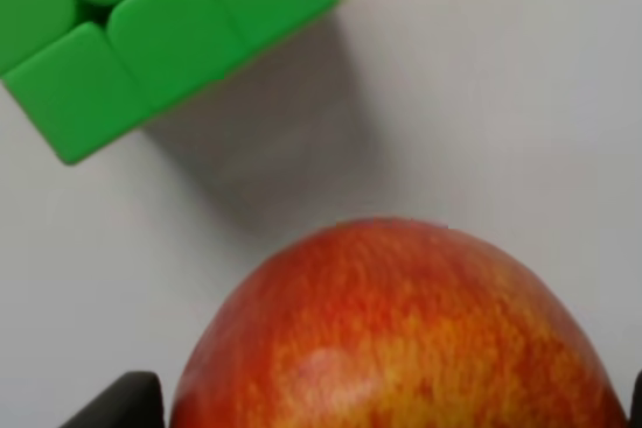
> If the apple is towed to the left on screen, is it being pulled toward the cube at column 76, row 92?
A: no B: yes
B
> If the aim is to nudge the cube at column 76, row 92 so it ends up further from the apple, should the gripper contact the cube at column 76, row 92 on its right or left side from the camera's perspective?
A: right B: left
A
> After turning the picture upside down, would the cube at column 76, row 92 end up nearer the bottom edge than the apple?
A: no B: yes
B
> If objects in the photo were listed from top to bottom, which of the apple or the cube at column 76, row 92 would come later?
A: the apple B: the cube
A
